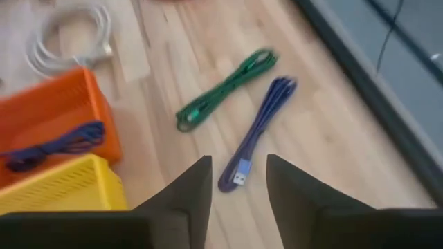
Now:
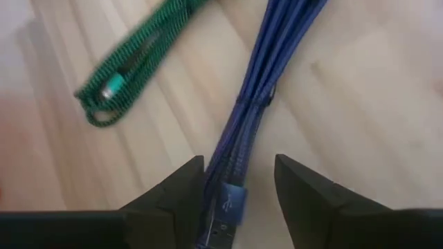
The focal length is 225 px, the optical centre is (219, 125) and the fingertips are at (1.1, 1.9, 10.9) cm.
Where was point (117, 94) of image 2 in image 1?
[194, 118]
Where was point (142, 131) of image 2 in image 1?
[203, 137]
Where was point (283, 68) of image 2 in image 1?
[270, 120]
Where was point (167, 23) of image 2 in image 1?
[223, 92]
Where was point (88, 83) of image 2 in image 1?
[182, 111]
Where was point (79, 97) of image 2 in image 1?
[177, 117]
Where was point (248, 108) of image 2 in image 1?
[254, 133]
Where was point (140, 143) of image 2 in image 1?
[202, 142]
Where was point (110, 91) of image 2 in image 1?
[191, 116]
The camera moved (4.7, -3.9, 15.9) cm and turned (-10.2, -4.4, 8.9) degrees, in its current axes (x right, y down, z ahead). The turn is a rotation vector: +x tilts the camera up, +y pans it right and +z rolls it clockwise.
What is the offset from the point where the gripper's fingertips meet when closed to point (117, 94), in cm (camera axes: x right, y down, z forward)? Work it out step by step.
Same point in image 1: (194, 118)
Lens distortion: small
Without the rotation = (194, 118) rotated by (10.2, 4.4, -8.9) degrees = (207, 80)
Parallax in x = 207 - 117 = 90 px
Pixels from centre = 207 - 219 = -12 px
Depth = (focal length · move right - pixels from centre · move ahead) / parallax = (225 · 4.7 - (-12) · 15.9) / 90 = (1057.5 - (-190.8)) / 90 = 1248.3 / 90 = 13.9 cm
Right of the camera = (x - centre x) · depth / focal length = (117 - 219) · 13.9 / 225 = -6.3 cm
Down from the camera = (y - centre y) · depth / focal length = (94 - 125) · 13.9 / 225 = -1.9 cm
Offset = (right, down, depth) - fingertips = (-6.3, -1.9, 13.9) - (1.1, 1.9, 10.9) = (-7.4, -3.8, 3.0) cm
Is that point where the fingertips would close? no
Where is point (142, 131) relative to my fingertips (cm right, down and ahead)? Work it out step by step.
Same point in image 1: (203, 137)
Lens distortion: small
Without the rotation = (203, 137) rotated by (10.2, 4.4, -8.9) degrees = (219, 98)
Parallax in x = 219 - 142 = 77 px
Pixels from centre = 219 - 219 = 0 px
Depth = (focal length · move right - pixels from centre · move ahead) / parallax = (225 · 4.7 - 0 · 15.9) / 77 = (1057.5 - 0) / 77 = 1057.5 / 77 = 13.7 cm
Right of the camera = (x - centre x) · depth / focal length = (142 - 219) · 13.7 / 225 = -4.7 cm
Down from the camera = (y - centre y) · depth / focal length = (131 - 125) · 13.7 / 225 = 0.4 cm
Offset = (right, down, depth) - fingertips = (-4.7, 0.4, 13.7) - (1.1, 1.9, 10.9) = (-5.8, -1.5, 2.8) cm
Is that point where the fingertips would close? no
